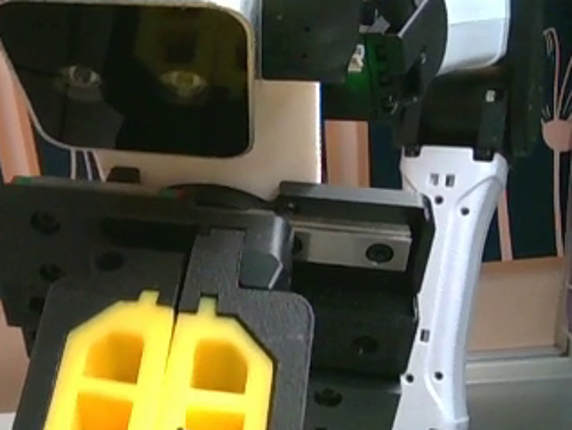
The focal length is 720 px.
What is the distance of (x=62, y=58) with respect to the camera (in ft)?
0.402

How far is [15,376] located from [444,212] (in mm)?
575

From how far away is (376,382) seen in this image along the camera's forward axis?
178 millimetres

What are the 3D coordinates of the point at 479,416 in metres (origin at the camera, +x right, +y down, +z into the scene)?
(0.188, 0.200, 0.744)

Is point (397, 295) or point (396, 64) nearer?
point (397, 295)

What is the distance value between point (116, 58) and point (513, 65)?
399 millimetres

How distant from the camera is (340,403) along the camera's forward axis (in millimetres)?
178

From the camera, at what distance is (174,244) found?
15.2 centimetres

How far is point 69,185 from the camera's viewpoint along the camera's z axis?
0.503ft

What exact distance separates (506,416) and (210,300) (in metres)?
0.669

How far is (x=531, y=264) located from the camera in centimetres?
82.1

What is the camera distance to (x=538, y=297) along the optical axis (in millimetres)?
833

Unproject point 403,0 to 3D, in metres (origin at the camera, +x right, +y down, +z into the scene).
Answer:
(0.042, -0.079, 0.274)

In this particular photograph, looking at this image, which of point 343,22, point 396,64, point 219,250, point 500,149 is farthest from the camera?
point 500,149

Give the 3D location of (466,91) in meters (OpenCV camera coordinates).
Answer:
(0.114, -0.079, 0.485)

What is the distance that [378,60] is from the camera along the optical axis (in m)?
0.261

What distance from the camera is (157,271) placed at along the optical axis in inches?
5.63

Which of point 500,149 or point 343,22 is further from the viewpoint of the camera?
point 500,149

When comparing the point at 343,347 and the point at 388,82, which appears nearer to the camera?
the point at 343,347

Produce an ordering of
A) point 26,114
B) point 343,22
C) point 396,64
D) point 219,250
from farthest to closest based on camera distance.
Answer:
point 26,114 → point 396,64 → point 219,250 → point 343,22

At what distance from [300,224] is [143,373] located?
53 mm

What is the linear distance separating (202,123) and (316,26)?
2.9cm
